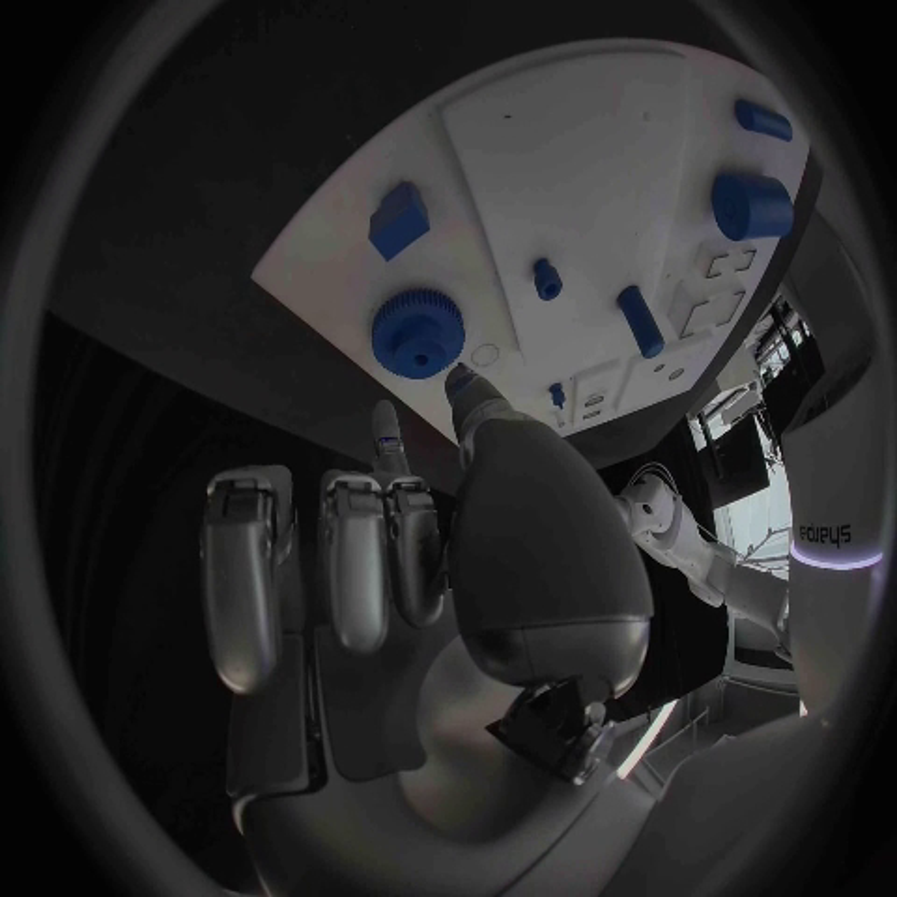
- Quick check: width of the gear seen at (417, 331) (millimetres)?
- 57 mm
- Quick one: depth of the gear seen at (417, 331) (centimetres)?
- 13.9 cm
